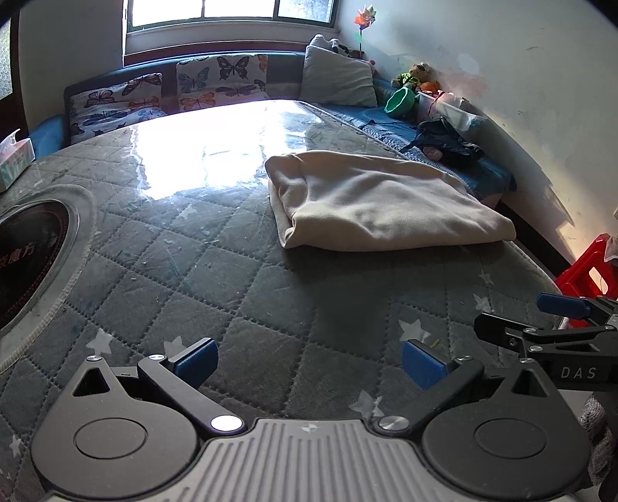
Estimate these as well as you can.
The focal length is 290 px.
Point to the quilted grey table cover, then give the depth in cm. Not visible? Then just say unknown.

(231, 278), 21.6 centimeters

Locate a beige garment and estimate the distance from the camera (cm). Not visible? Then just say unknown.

(382, 201), 28.1 centimeters

